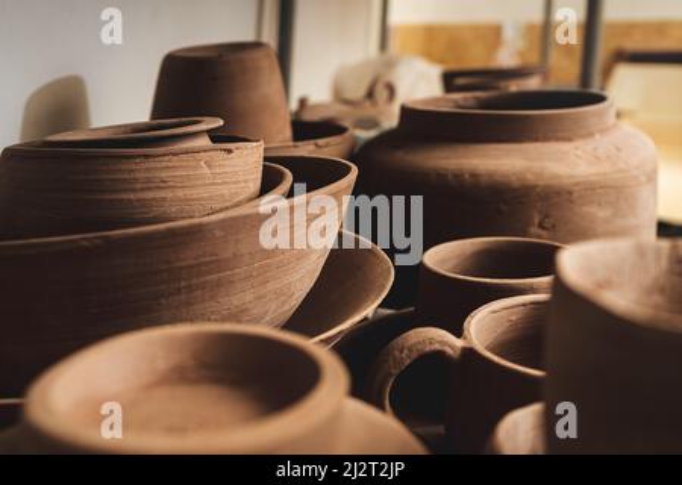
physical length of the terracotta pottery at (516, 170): 21 cm
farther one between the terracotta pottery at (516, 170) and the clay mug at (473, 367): the terracotta pottery
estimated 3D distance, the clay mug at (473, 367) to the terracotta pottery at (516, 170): 24 cm
